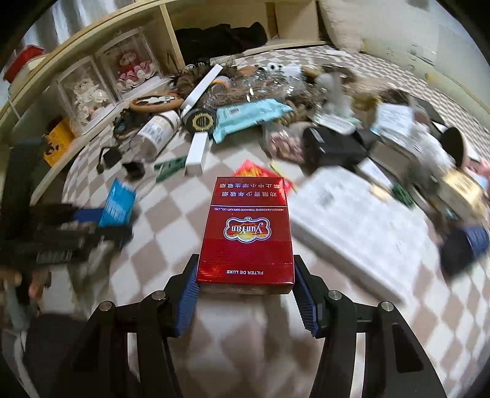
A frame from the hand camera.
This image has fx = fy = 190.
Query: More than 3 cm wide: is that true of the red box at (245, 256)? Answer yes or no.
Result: Yes.
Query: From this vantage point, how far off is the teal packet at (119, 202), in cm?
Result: It's about 17.2 cm away.
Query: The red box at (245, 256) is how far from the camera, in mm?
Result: Roughly 104 mm from the viewpoint.
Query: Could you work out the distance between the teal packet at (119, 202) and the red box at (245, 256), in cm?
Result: Roughly 15.6 cm.
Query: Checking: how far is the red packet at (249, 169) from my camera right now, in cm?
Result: The depth is 21.6 cm.
